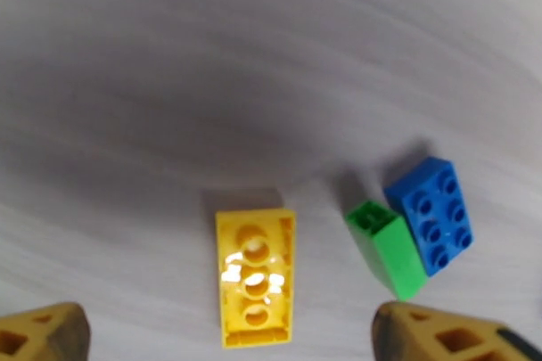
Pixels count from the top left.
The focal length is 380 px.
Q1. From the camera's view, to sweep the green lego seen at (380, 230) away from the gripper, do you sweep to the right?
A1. Yes.

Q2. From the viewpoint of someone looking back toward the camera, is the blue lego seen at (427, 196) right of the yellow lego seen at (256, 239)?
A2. No.

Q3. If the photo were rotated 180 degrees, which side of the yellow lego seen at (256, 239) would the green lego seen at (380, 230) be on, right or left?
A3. Left.

